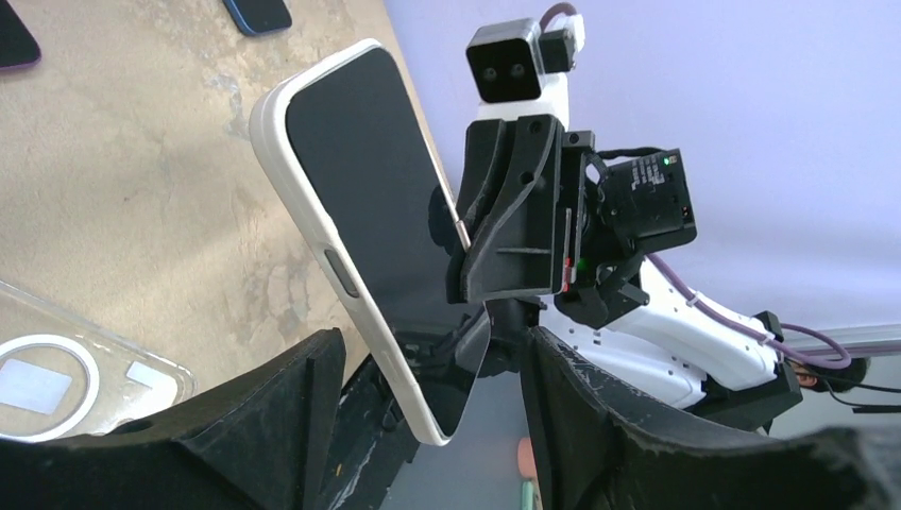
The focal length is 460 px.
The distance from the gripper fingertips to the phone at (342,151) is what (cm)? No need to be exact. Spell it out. six centimetres
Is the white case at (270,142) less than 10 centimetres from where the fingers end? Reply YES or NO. YES
